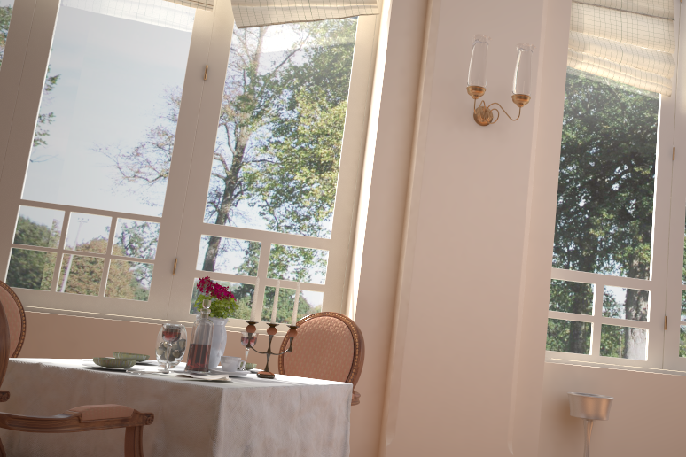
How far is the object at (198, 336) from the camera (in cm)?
240.9
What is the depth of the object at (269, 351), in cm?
257.2
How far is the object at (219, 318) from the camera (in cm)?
255.3
